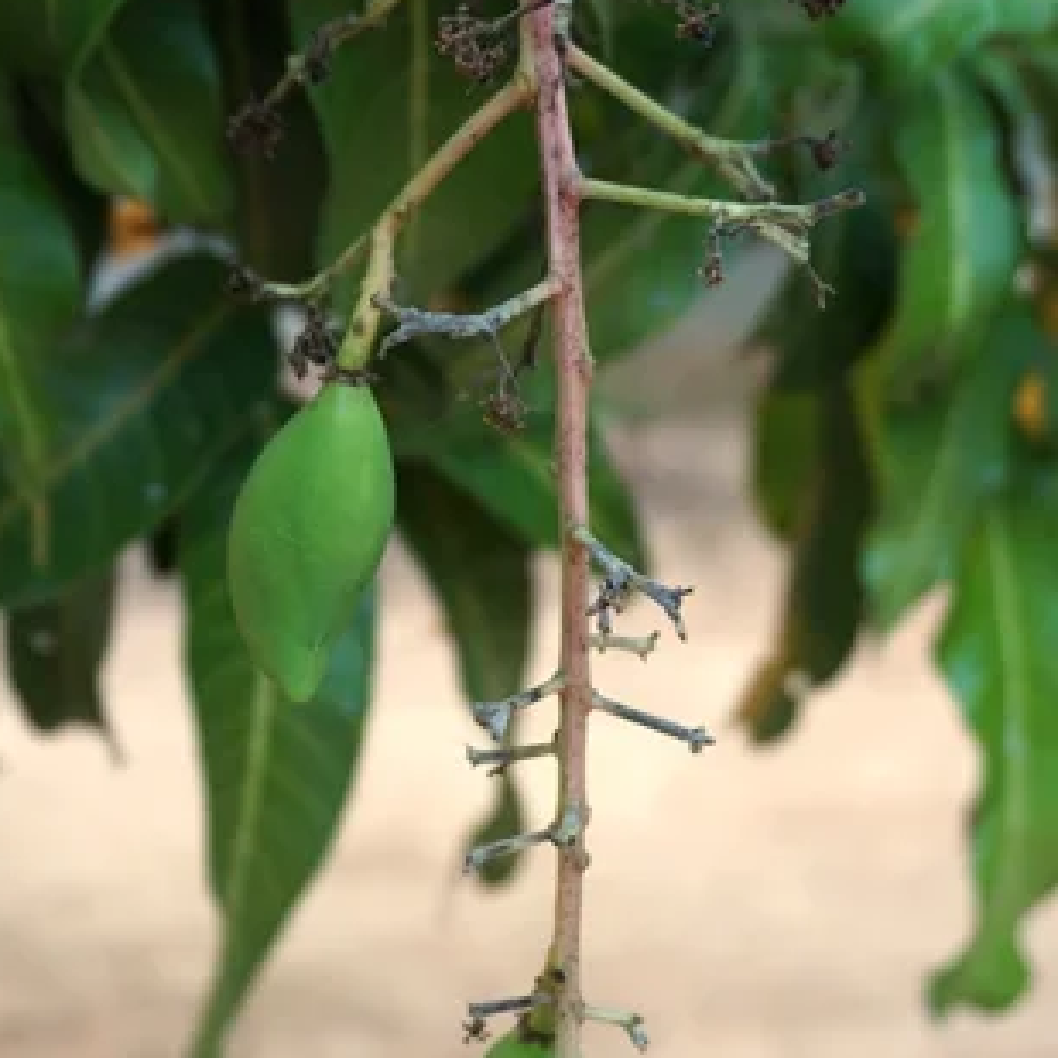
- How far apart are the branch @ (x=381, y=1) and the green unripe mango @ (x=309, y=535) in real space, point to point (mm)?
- 96 mm.
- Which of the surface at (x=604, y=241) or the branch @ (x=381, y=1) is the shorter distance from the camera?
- The branch @ (x=381, y=1).
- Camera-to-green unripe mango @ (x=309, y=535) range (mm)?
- 503 mm.
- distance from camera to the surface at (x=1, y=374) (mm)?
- 710 mm.
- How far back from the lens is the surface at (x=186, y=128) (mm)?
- 727 mm.
